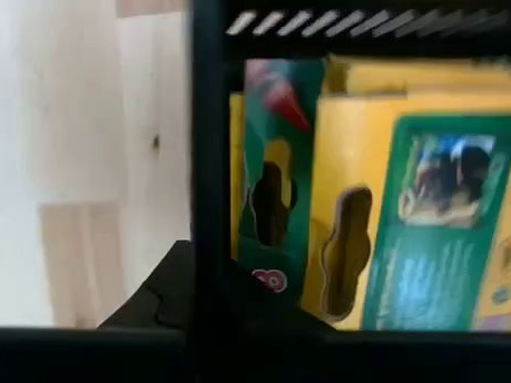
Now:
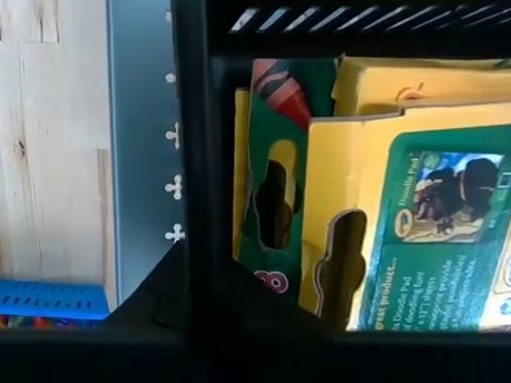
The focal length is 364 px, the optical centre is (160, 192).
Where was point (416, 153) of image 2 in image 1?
moved
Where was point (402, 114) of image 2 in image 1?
moved
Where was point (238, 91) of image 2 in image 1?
moved
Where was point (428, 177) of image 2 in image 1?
moved
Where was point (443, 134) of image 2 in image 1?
moved
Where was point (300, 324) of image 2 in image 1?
on the gripper
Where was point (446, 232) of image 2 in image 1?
moved
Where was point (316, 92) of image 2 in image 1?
moved
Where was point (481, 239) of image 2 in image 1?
moved
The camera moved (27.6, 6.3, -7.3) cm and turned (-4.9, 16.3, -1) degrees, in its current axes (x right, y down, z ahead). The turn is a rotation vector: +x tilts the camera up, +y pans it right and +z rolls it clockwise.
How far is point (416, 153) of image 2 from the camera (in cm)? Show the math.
Same point in image 1: it moved, so can't triangulate
Depth by eye: about 7.4 cm
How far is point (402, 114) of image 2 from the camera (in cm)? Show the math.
Same point in image 1: it moved, so can't triangulate
Depth by eye: about 7.2 cm
